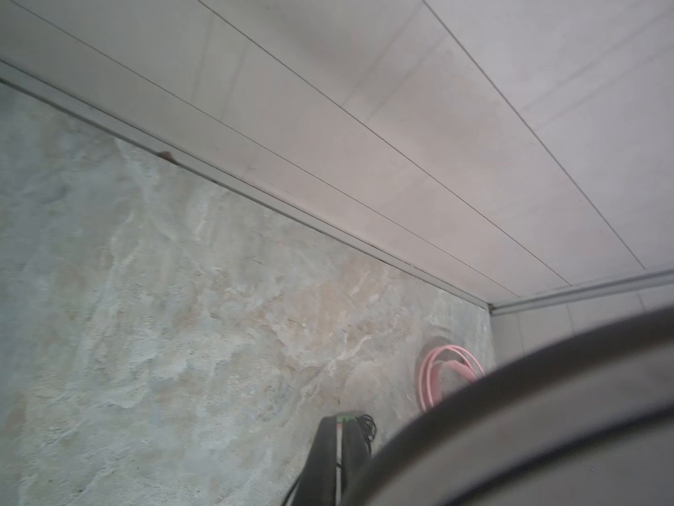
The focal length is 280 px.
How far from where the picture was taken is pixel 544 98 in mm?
339

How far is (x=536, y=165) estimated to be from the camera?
42.0 centimetres

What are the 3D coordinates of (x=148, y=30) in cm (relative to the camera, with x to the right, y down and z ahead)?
(-20.3, -22.4, 31.8)

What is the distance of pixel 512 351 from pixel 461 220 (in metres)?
0.487

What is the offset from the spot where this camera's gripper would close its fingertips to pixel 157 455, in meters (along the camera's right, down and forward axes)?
(-0.199, 0.154, 0.211)

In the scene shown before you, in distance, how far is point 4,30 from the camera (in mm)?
327

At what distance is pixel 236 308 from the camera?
40.4 centimetres

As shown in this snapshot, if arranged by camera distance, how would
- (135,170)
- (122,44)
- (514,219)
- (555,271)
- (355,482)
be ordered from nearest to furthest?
(355,482) → (122,44) → (135,170) → (514,219) → (555,271)

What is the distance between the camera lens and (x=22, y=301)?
0.926 ft

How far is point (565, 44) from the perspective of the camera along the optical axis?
11.52 inches

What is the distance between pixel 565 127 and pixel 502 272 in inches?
16.04

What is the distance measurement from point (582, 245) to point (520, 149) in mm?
316

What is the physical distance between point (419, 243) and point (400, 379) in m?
0.272

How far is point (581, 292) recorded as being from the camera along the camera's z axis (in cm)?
70.4

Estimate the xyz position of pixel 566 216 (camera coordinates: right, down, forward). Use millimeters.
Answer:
(404, -59, 504)

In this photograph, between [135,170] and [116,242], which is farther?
[135,170]

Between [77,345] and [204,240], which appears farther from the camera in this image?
[204,240]

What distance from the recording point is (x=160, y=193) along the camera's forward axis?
1.294 feet

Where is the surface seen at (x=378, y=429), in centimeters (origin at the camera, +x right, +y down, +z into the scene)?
(7.2, 28.7, 47.8)

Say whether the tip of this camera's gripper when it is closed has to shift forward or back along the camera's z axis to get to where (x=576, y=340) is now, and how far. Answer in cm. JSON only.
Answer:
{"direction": "back", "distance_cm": 4.5}

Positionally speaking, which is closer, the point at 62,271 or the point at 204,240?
the point at 62,271

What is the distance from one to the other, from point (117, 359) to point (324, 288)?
299 millimetres

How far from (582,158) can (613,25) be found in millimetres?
167

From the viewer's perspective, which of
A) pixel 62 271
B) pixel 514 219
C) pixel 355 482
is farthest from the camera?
pixel 514 219

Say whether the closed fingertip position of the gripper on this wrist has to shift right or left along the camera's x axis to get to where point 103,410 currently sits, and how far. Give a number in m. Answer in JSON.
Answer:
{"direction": "left", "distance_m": 0.246}

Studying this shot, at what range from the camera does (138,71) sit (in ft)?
1.171

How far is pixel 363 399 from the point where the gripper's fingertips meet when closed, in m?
0.431
